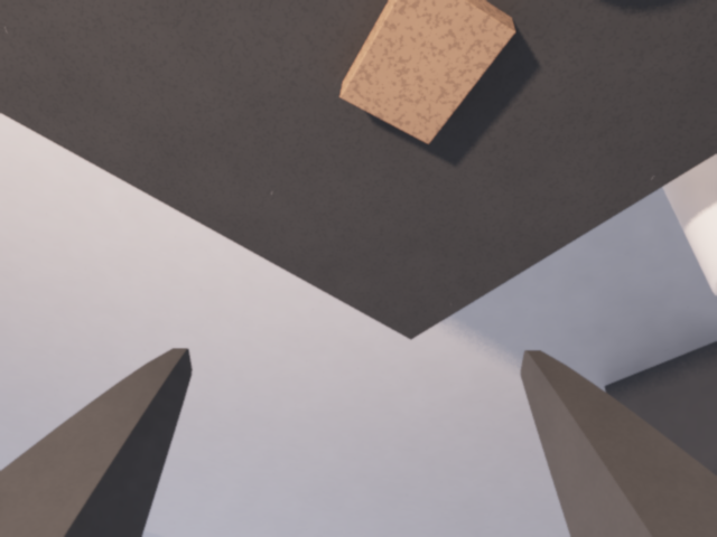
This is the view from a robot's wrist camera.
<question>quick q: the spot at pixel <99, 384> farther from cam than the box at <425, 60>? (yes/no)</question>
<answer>Yes</answer>
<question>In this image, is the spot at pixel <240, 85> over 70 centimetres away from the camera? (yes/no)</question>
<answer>No</answer>
